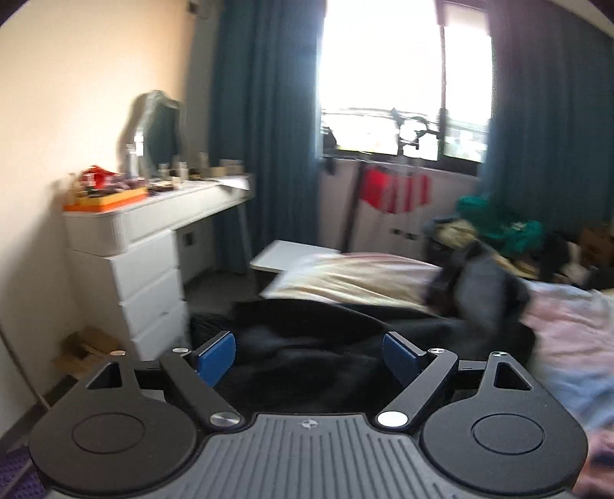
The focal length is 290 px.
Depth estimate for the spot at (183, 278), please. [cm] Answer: 190 centimeters
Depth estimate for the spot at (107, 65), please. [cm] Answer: 89 centimeters
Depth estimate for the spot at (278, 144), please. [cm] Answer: 183 centimeters
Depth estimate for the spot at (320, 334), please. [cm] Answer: 47 centimeters
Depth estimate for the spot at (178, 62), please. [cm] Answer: 135 centimeters
